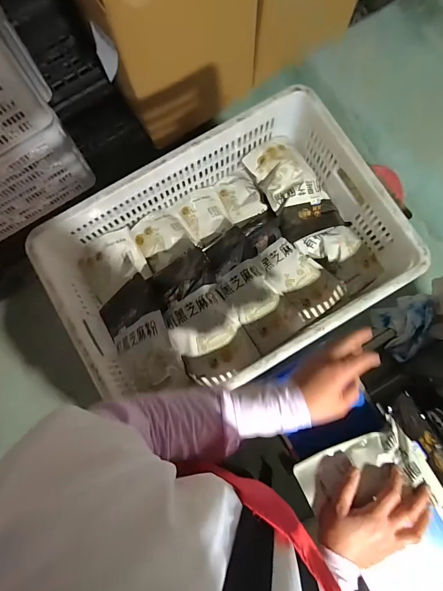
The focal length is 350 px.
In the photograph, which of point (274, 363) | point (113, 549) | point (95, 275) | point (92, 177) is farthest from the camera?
point (92, 177)

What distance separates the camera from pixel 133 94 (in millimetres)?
1062

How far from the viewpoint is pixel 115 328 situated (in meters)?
0.709

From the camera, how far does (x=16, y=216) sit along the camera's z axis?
122.4cm

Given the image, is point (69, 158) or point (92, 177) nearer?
point (69, 158)

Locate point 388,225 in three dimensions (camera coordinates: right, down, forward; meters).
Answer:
(0.312, -0.131, 0.643)

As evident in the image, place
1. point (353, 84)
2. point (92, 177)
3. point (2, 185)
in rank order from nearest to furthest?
point (2, 185) < point (92, 177) < point (353, 84)

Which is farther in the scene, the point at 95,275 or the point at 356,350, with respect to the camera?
the point at 95,275

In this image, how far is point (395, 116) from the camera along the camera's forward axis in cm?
180.5

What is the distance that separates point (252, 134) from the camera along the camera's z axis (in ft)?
2.321

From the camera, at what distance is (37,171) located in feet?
3.642

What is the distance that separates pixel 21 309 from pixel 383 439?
4.571ft

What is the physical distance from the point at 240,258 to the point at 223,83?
2.710 feet

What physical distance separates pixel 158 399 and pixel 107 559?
0.251 metres

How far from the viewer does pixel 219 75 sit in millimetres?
1150

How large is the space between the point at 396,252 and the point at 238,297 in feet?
1.033

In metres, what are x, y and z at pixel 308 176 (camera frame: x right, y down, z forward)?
(0.183, -0.251, 0.729)

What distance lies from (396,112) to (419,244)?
1.584 m

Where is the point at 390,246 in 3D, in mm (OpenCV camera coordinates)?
(330, -95, 675)

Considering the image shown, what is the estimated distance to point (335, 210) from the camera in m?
0.777

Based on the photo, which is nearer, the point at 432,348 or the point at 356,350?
the point at 356,350

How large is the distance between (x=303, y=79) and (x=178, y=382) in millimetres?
1376

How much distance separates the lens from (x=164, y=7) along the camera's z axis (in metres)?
0.911
